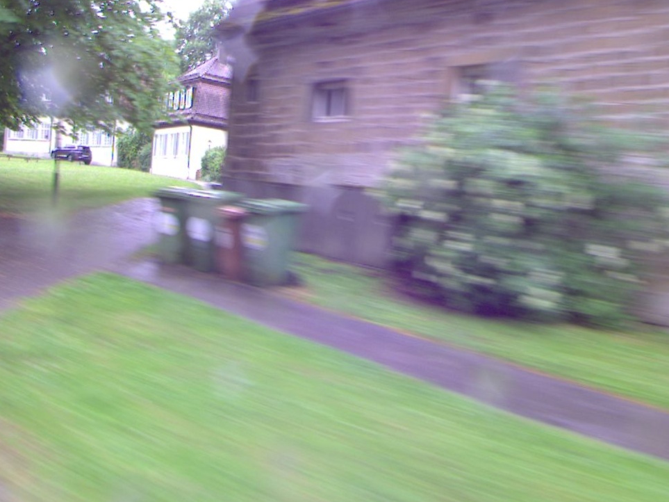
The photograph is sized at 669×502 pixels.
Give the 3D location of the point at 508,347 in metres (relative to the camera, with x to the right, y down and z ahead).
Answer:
(1.68, 0.89, 6.57)

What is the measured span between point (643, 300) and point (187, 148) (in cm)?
4600

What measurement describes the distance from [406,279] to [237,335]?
3604 mm

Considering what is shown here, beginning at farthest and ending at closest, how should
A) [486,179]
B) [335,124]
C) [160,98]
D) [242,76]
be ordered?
[160,98], [242,76], [335,124], [486,179]

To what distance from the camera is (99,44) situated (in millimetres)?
20116

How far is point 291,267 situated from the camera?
8.78 m

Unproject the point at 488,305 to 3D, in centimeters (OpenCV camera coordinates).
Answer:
(172, 58, 760)

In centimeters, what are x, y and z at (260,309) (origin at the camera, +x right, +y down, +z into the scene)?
(-88, 66, 820)

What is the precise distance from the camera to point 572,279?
24.4 feet

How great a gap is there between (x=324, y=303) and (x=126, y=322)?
225cm

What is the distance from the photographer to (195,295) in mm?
8071

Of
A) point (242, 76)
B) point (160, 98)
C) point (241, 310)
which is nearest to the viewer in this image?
point (241, 310)

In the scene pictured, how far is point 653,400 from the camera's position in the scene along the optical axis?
17.2 ft

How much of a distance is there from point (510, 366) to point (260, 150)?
8.50 metres

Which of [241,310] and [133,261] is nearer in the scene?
[241,310]

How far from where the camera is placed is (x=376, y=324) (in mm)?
7249

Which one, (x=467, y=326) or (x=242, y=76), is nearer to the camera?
(x=467, y=326)

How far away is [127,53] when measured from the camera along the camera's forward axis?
1879 cm

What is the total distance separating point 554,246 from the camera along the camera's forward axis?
25.3 ft

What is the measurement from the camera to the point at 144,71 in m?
21.3

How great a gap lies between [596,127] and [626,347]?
7.62ft

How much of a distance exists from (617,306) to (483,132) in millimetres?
2371

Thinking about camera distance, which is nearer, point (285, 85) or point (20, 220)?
point (285, 85)
